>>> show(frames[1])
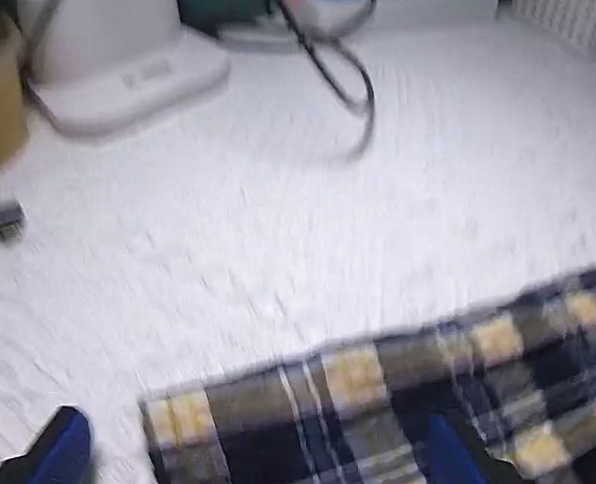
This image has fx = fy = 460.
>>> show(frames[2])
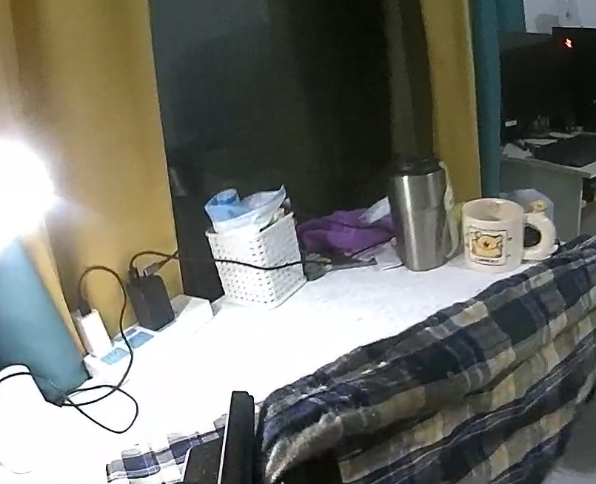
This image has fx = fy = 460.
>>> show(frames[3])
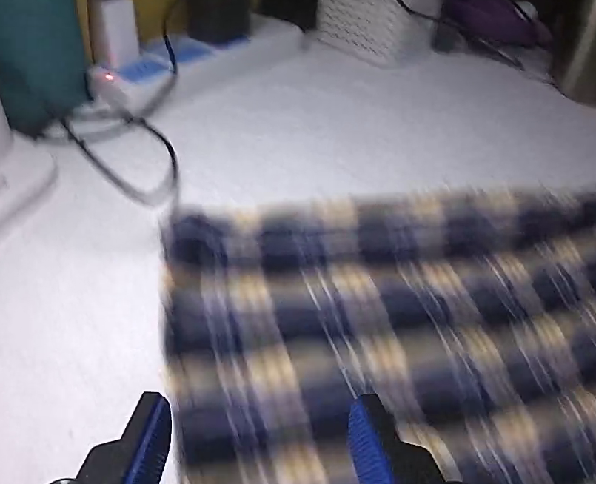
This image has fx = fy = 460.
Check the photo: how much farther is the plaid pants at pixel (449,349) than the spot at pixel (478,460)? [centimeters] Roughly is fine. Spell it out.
four centimetres
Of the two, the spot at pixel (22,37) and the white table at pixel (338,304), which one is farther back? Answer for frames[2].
the white table at pixel (338,304)
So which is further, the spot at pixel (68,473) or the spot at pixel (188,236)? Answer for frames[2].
the spot at pixel (188,236)
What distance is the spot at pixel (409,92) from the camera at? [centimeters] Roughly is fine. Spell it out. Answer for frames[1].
twenty-four centimetres
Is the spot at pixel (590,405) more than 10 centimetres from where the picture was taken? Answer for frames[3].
yes
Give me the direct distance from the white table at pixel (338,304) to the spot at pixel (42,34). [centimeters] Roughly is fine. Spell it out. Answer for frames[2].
fifty centimetres
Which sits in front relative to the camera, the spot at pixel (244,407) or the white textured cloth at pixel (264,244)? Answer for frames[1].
the spot at pixel (244,407)
